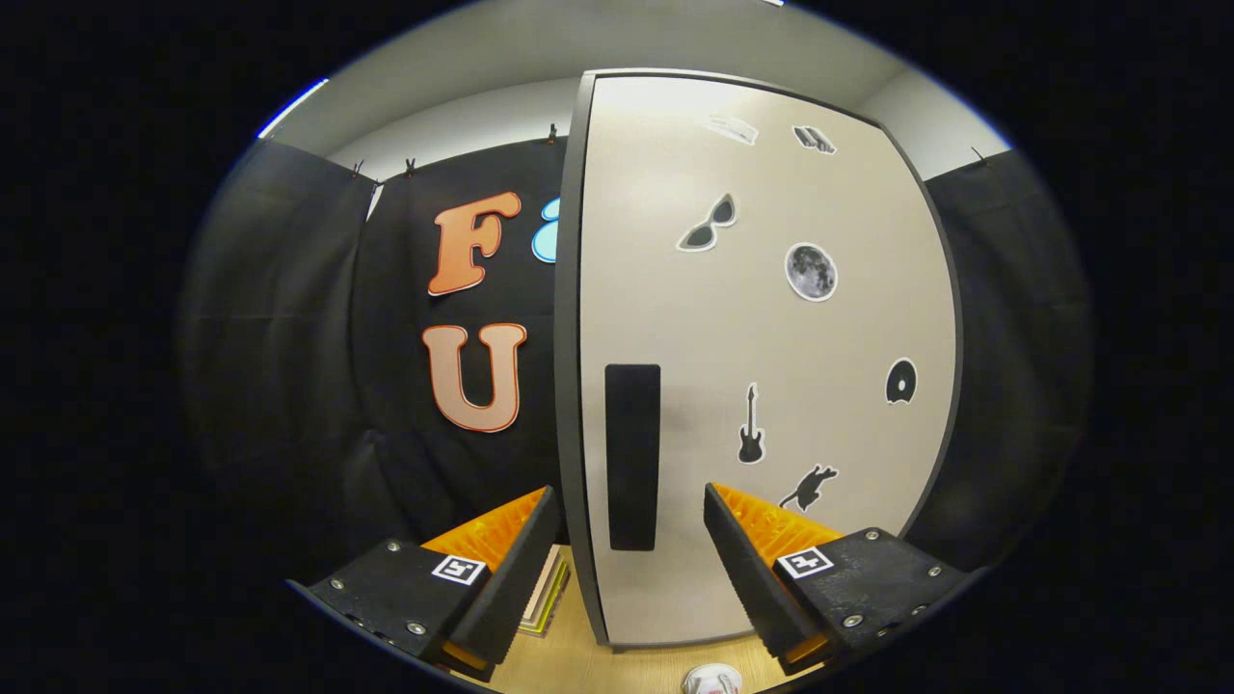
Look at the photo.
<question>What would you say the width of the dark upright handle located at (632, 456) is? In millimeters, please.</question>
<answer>30 mm</answer>
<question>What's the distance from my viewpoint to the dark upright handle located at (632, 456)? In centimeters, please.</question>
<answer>17.4 cm</answer>
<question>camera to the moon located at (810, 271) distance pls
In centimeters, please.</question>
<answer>18.2 cm</answer>
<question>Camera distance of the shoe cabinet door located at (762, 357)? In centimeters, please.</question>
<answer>18.5 cm</answer>
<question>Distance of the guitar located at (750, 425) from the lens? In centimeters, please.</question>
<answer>18.8 cm</answer>
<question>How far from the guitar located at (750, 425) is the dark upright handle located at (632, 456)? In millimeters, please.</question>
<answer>78 mm</answer>
